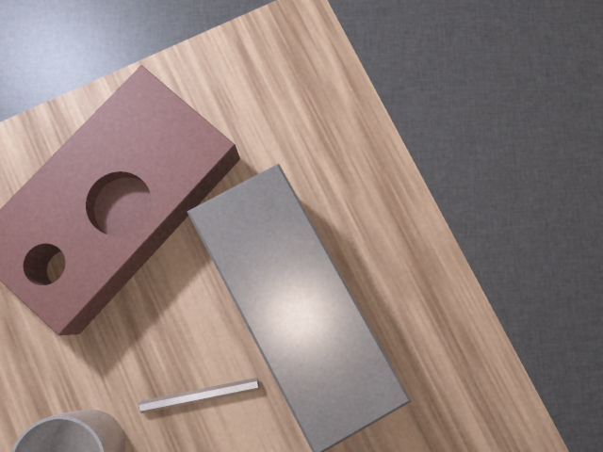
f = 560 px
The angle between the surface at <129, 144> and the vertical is 90 degrees.
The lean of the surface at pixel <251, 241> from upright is 90 degrees.
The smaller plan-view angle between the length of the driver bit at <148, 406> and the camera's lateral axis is 11 degrees.
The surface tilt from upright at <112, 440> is 5 degrees.
